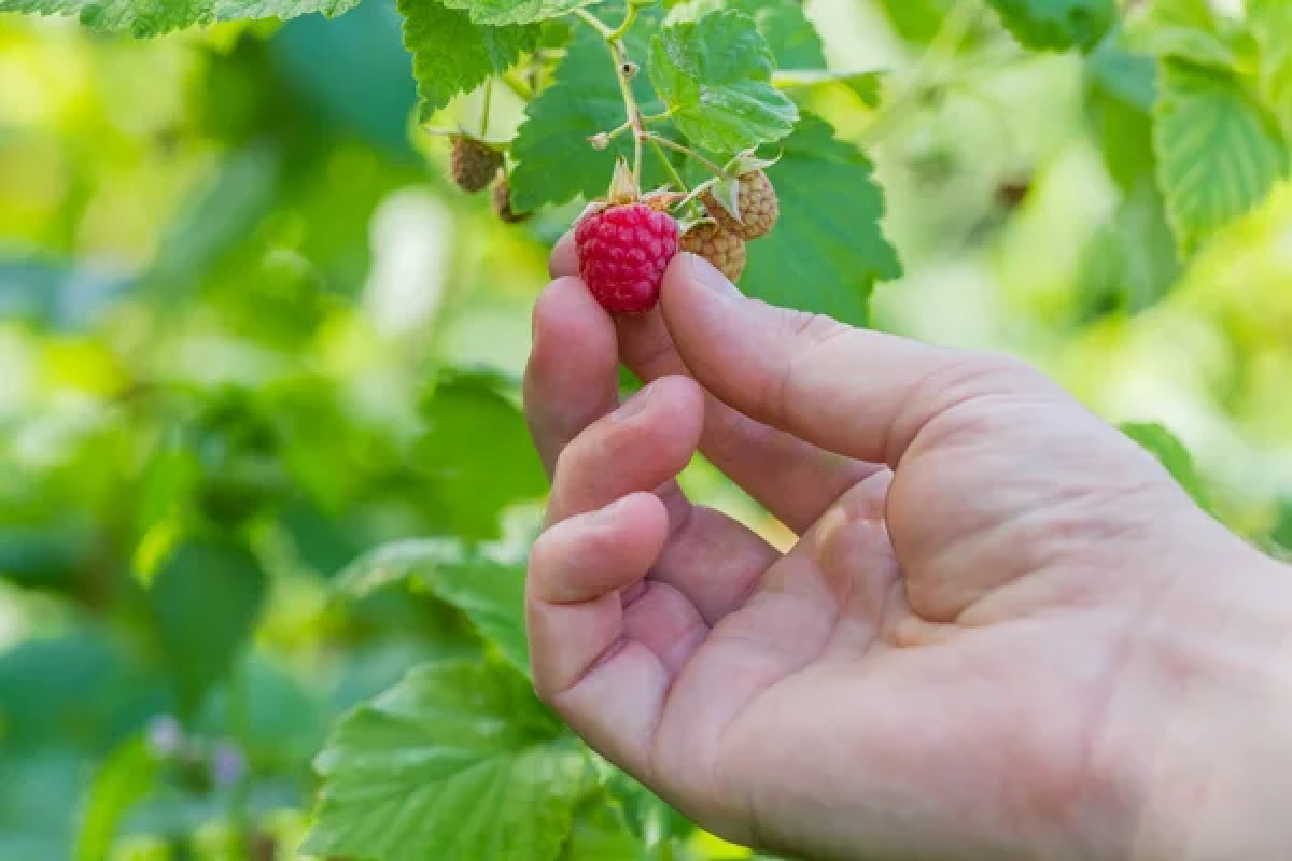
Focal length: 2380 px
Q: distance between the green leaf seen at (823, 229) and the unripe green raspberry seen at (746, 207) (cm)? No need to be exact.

Straight-line distance, the green leaf seen at (823, 229) to the unripe green raspberry seen at (746, 207): 5 centimeters.

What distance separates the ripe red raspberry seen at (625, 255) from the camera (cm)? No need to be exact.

Along the camera's viewing axis, the ripe red raspberry seen at (625, 255) is 42 centimeters out.

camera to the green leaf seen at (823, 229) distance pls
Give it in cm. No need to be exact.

In this image, the depth of the green leaf seen at (823, 229) is roughly 49 centimeters.

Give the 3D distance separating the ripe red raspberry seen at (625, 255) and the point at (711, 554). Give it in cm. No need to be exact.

The distance separating the ripe red raspberry seen at (625, 255) and the point at (711, 554) is roughly 9 centimeters.

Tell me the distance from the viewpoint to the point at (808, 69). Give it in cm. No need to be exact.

From the lens, the point at (808, 69) is about 49 centimeters away.

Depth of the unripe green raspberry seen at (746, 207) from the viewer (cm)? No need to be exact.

The unripe green raspberry seen at (746, 207) is at a depth of 44 centimeters.

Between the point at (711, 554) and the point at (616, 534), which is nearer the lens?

Checking the point at (616, 534) against the point at (711, 554), the one with less depth is the point at (616, 534).

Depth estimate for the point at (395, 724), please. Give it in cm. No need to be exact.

The distance between the camera and the point at (395, 724) comes out to 51 centimeters.

